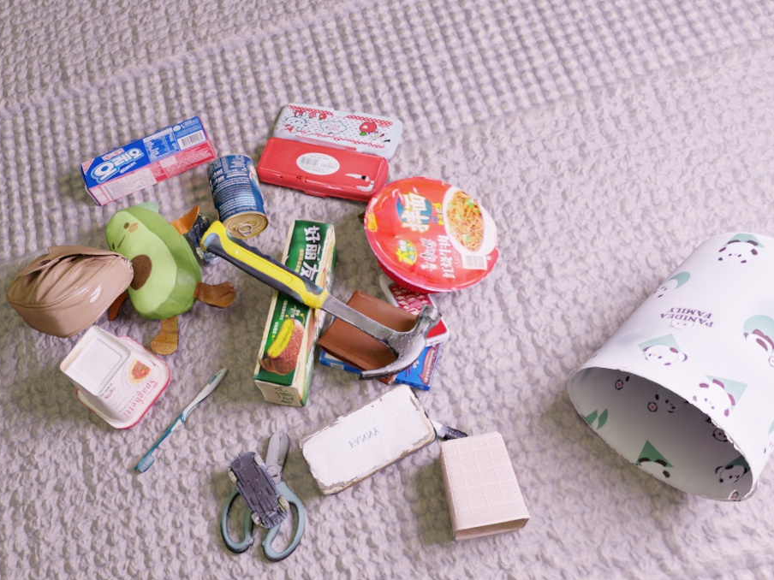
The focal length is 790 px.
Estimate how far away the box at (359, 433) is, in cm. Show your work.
Edge pixels: (310, 470), (424, 409)
True span ≈ 17.0 cm
Apparent span = √((424 - 310)² + (470 - 409)²) = 129 px
Depth = focal length × true span / apparent span = 790 × 17.0 / 129 = 104.1 cm
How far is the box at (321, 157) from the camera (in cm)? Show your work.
Edge pixels: (260, 155), (388, 175)
True span ≈ 20.1 cm
Apparent span = √((388 - 260)² + (175 - 155)²) = 130 px
Depth = focal length × true span / apparent span = 790 × 20.1 / 130 = 122.1 cm
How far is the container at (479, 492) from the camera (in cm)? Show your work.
Edge pixels: (474, 435), (493, 534)
True span ≈ 12.6 cm
Apparent span = √((493 - 474)² + (534 - 435)²) = 101 px
Depth = focal length × true span / apparent span = 790 × 12.6 / 101 = 98.6 cm
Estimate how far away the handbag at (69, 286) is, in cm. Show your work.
Edge pixels: (32, 328), (110, 250)
True span ≈ 15.8 cm
Apparent span = √((110 - 32)² + (328 - 250)²) = 110 px
Depth = focal length × true span / apparent span = 790 × 15.8 / 110 = 113.5 cm
